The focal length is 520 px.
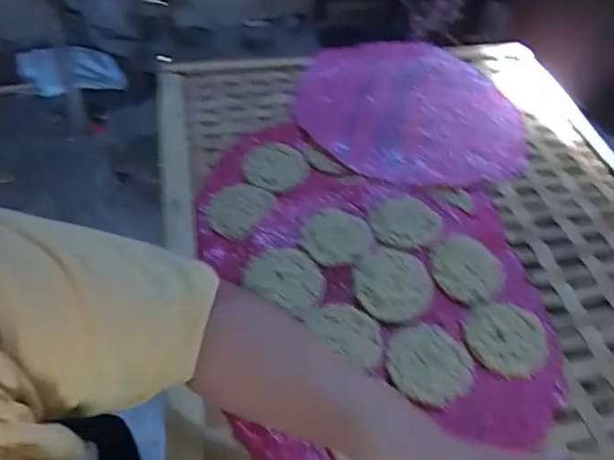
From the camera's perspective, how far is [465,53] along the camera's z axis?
0.888m

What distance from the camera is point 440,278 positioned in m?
0.543

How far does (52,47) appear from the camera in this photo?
236.8cm

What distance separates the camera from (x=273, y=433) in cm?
43.0

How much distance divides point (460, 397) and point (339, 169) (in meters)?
0.318

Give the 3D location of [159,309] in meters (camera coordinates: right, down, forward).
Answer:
(-0.087, 0.047, 0.313)

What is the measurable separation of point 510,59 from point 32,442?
0.883 m

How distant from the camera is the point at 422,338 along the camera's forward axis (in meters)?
0.497

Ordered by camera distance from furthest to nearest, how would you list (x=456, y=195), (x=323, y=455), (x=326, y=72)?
(x=326, y=72) → (x=456, y=195) → (x=323, y=455)

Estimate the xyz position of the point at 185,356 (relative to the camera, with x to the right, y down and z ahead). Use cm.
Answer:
(-7.6, 7.9, 33.0)

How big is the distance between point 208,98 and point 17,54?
2.132 meters

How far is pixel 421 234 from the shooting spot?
568 mm

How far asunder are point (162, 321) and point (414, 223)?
13.43 inches

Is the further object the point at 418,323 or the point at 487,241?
the point at 487,241

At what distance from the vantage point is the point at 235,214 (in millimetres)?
601

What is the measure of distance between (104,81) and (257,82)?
6.104 feet

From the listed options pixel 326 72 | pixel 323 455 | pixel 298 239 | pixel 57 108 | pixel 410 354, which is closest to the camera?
pixel 323 455

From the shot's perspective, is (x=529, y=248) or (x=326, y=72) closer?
(x=529, y=248)

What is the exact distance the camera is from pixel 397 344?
0.491 metres

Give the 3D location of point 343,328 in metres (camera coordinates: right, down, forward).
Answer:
(0.036, 0.095, 0.499)

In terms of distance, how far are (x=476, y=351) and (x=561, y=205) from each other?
0.266 meters

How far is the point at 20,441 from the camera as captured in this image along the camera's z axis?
239 millimetres
